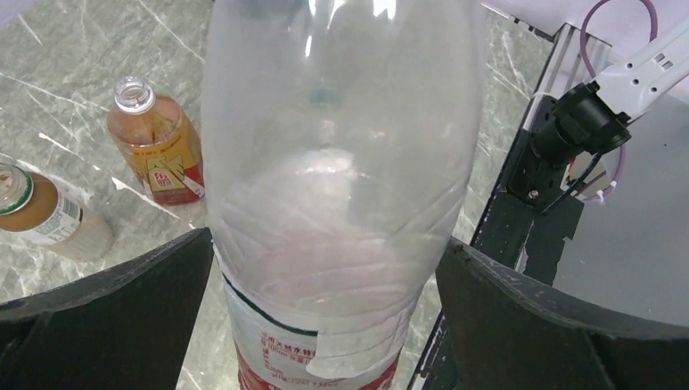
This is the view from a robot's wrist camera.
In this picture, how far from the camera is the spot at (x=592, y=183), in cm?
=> I'd estimate 57.8 cm.
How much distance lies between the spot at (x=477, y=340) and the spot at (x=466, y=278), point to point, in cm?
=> Straight line: 1.7 cm.
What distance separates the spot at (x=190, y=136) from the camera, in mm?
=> Somewhere near 389 mm.
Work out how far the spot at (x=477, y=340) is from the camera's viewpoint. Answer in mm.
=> 103 mm, roughly.
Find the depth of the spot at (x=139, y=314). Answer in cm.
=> Looks like 9.3 cm.
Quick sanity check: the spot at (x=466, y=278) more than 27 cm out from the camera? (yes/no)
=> no
